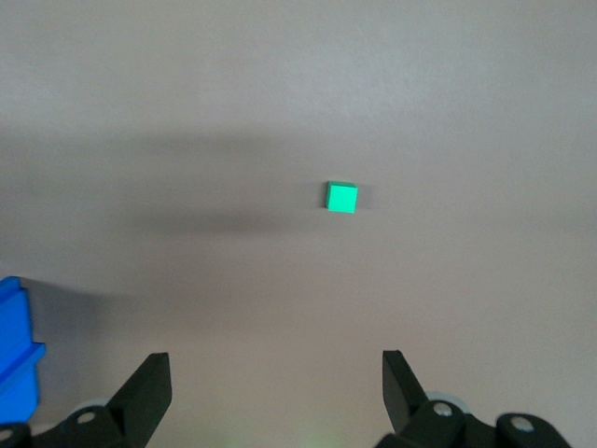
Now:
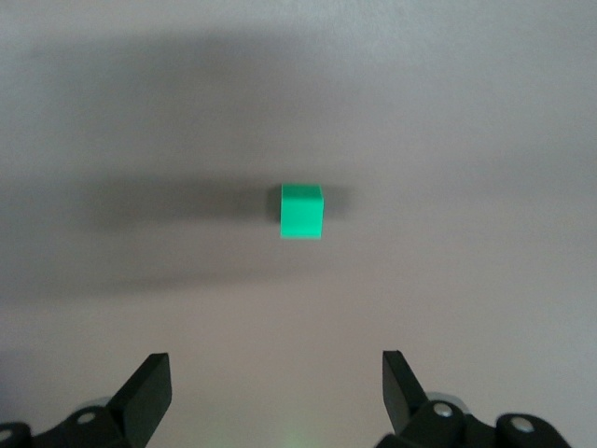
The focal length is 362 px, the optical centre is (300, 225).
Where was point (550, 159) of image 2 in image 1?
[504, 174]
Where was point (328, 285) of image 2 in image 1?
[356, 256]
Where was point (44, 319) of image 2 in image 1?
[150, 270]
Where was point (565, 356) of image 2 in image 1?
[530, 332]
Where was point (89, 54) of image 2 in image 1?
[228, 92]
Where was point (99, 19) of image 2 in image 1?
[239, 74]
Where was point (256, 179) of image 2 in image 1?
[315, 175]
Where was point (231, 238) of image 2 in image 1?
[293, 216]
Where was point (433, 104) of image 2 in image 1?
[428, 134]
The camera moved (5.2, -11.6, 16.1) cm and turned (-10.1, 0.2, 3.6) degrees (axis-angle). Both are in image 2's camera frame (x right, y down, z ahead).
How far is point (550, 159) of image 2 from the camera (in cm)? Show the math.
Same point in image 1: (504, 174)
Lens distortion: small
Corrected for the turn = (504, 174) rotated by (10.1, -0.2, -3.6) degrees = (506, 93)
Parallax in y = 93 - 159 = -66 px
Pixels from centre = 93 - 225 = -132 px
Depth = (focal length · move down - pixels from centre · move ahead) / parallax = (362 · (-11.6) - (-132) · 16.1) / (-66) = (-4199.2 - (-2125.2)) / (-66) = -2074 / (-66) = 31.4 cm
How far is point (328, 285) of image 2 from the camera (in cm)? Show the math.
Same point in image 1: (356, 256)
Lens distortion: small
Corrected for the turn = (356, 256) rotated by (10.1, -0.2, -3.6) degrees = (355, 189)
Parallax in y = 189 - 285 = -96 px
Pixels from centre = 189 - 225 = -36 px
Depth = (focal length · move down - pixels from centre · move ahead) / parallax = (362 · (-11.6) - (-36) · 16.1) / (-96) = (-4199.2 - (-579.6)) / (-96) = -3619.6 / (-96) = 37.7 cm
